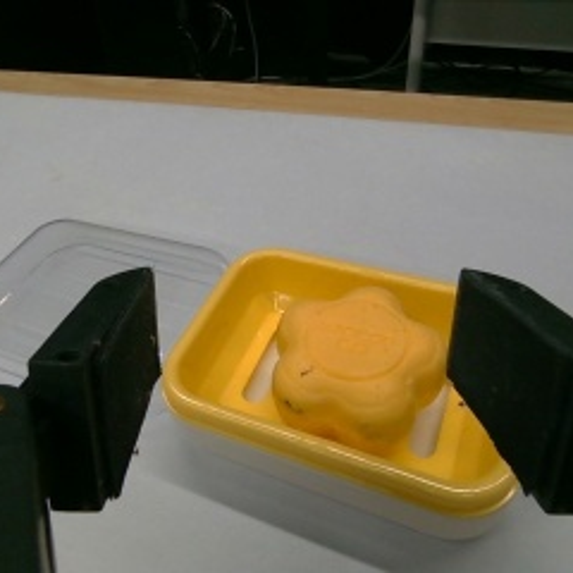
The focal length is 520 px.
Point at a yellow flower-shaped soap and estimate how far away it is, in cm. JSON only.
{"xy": [359, 376], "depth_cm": 17.5}
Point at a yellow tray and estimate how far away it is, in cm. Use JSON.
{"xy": [459, 483], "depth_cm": 15.6}
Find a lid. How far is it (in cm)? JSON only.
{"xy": [22, 299], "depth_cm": 29.1}
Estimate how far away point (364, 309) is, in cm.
19.6
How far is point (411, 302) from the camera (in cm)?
21.9
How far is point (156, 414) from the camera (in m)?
0.228
